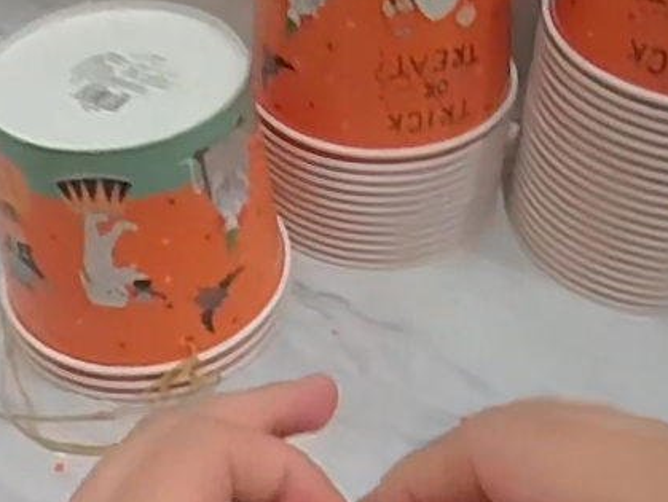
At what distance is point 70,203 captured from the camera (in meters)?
0.407

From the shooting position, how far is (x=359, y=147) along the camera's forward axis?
19.66 inches

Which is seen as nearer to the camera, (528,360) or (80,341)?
(80,341)

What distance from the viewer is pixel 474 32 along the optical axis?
18.58 inches

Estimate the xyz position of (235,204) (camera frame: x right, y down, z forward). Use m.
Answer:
(-0.049, -0.023, 0.446)

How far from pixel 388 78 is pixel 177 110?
0.115m

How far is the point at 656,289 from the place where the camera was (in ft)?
1.680

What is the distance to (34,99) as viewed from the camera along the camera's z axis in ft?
1.394

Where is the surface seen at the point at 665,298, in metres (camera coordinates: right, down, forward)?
(0.186, 0.027, 0.512)

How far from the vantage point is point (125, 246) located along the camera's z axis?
0.425 meters

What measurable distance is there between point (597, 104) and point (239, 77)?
0.191 m

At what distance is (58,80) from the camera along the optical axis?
17.29 inches

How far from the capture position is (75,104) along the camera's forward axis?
1.407 feet

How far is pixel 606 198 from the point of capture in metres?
0.502

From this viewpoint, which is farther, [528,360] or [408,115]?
[528,360]

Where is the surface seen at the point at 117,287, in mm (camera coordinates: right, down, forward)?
(-104, 17, 437)

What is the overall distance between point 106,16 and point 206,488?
341mm

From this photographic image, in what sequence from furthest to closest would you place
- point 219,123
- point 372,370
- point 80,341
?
point 372,370 → point 80,341 → point 219,123

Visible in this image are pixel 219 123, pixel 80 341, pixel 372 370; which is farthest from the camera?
pixel 372 370

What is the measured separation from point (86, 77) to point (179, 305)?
0.121 m

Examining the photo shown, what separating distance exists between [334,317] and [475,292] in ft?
0.310

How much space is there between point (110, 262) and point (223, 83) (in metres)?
0.100

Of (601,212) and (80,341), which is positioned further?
(601,212)
